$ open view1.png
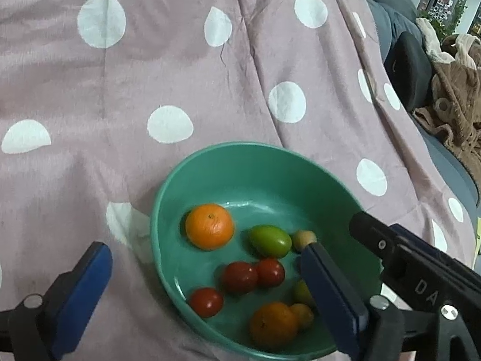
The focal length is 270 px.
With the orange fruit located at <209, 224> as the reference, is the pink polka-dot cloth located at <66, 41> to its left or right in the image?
left
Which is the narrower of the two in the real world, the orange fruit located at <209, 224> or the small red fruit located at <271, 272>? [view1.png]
small red fruit
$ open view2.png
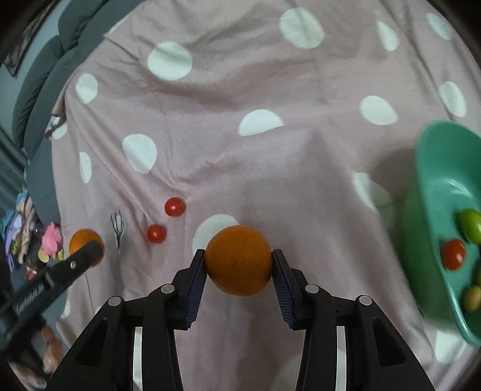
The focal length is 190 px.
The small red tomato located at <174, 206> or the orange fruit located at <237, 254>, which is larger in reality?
orange fruit
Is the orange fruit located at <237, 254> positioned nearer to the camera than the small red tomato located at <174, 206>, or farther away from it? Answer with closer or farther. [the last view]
closer
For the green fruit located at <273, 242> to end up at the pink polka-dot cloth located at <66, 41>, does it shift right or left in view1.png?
left
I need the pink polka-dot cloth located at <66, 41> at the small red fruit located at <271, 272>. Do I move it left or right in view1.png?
right
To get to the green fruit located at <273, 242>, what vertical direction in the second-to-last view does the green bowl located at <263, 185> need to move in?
down
